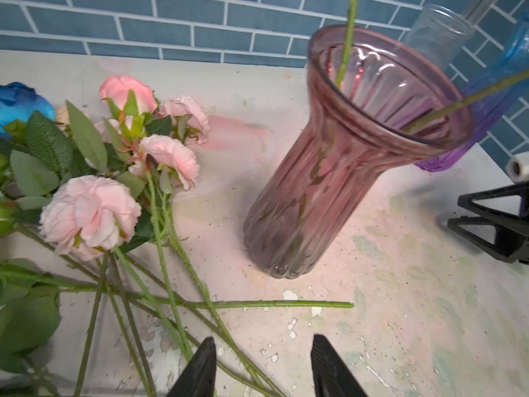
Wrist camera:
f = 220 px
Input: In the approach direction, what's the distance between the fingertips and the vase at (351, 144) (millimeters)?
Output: 73 millimeters.
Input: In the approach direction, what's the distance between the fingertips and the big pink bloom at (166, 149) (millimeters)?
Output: 181 millimeters.
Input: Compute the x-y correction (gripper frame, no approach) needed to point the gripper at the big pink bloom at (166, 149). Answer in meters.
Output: Left: 0.106 meters, up: 0.036 meters.
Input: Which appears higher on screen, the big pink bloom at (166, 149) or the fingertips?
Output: The big pink bloom at (166, 149).
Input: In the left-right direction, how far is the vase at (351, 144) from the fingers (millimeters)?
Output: Right: 52 millimeters.
